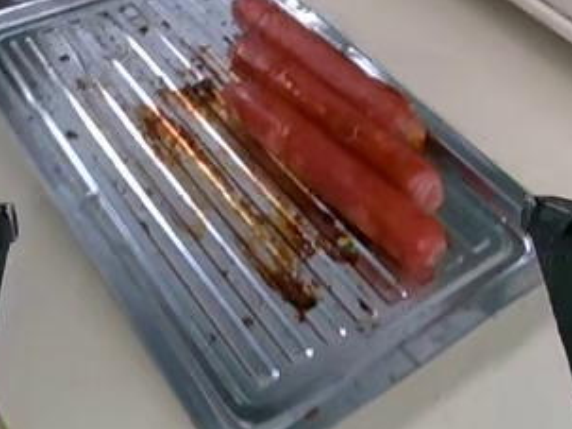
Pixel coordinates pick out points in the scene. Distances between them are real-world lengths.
Work out how far the spot at (x=376, y=394) is from the spot at (x=48, y=106). about 16.2 centimetres
The spot at (x=57, y=84) or the spot at (x=376, y=394): which one is nearer the camera? the spot at (x=376, y=394)
How far away from the viewer does the spot at (x=520, y=157) sit? about 28.7 centimetres
what is distance of the spot at (x=316, y=416) to the camera about 21.0 centimetres
dist the spot at (x=316, y=416) to the spot at (x=57, y=84)? about 16.7 centimetres
